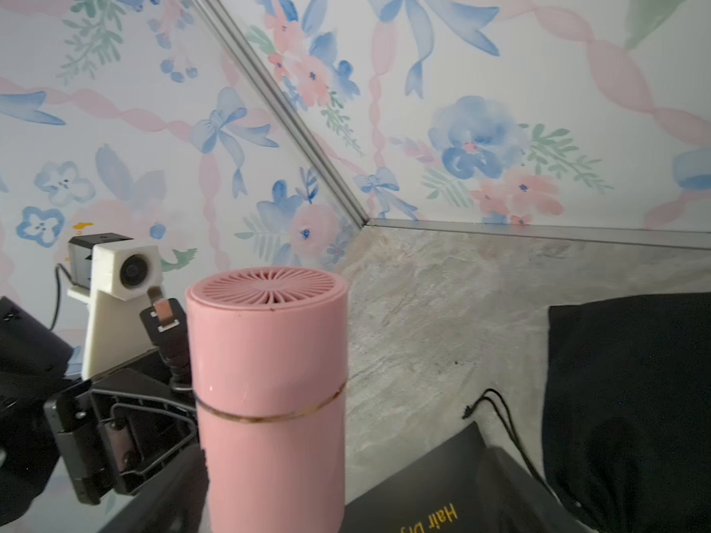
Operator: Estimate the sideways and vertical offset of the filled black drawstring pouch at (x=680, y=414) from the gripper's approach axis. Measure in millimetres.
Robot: Shift 247 mm to the right and 110 mm down.
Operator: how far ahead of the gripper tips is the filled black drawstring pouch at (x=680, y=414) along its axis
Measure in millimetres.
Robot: Roughly 118 mm.
